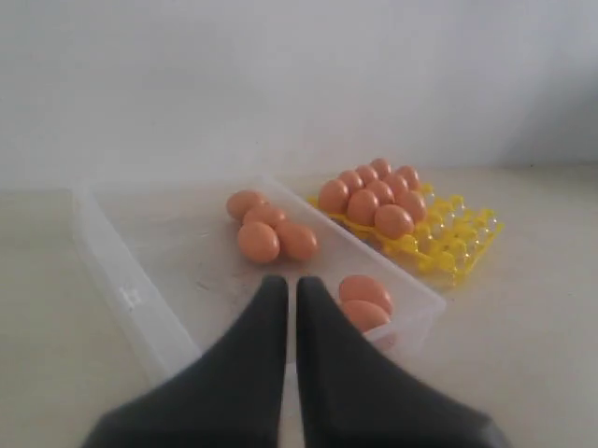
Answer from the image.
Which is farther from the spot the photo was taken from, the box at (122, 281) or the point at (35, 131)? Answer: the point at (35, 131)
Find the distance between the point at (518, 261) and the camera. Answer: approx. 64.1 centimeters
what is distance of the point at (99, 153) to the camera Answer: approx. 60.8 centimeters
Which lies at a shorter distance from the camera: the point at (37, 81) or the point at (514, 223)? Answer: the point at (37, 81)
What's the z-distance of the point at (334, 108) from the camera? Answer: approx. 72.0 centimeters
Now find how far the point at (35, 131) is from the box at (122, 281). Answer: approx. 26.0 centimeters
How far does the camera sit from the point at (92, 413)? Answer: approx. 32.8 centimeters
